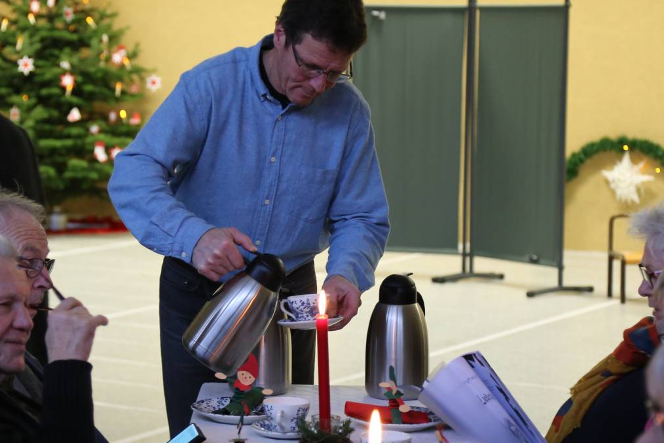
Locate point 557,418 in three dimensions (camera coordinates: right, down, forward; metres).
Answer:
(0.53, 0.46, 2.66)

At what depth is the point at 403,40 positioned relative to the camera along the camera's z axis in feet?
30.2

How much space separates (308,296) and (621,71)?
8.72 meters

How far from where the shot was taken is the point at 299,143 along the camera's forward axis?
3.00m

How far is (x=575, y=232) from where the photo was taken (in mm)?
10921

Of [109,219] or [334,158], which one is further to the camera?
[109,219]

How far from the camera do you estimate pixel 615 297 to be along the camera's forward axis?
8.59 meters

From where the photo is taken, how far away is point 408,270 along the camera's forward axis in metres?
9.44

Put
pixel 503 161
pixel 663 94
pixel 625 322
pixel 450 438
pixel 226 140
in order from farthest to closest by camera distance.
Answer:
pixel 663 94, pixel 503 161, pixel 625 322, pixel 226 140, pixel 450 438

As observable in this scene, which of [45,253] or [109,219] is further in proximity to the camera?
[109,219]

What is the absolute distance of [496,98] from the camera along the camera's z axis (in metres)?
8.99

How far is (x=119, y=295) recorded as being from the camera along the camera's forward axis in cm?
805

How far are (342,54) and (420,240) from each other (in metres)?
6.59

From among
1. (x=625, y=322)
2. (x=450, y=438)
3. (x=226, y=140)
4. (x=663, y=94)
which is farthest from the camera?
(x=663, y=94)

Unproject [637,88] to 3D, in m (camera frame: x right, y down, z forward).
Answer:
(2.89, -1.26, 10.73)

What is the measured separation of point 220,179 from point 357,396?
698mm

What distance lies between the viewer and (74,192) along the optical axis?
11.3 metres

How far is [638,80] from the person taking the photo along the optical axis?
1072cm

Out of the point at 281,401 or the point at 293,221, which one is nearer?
the point at 281,401

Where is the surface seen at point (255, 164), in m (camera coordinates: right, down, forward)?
(-0.21, -0.15, 3.00)

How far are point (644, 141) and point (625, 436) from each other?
8.52 m

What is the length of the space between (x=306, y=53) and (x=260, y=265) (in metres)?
0.63

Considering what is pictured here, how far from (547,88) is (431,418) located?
6579mm
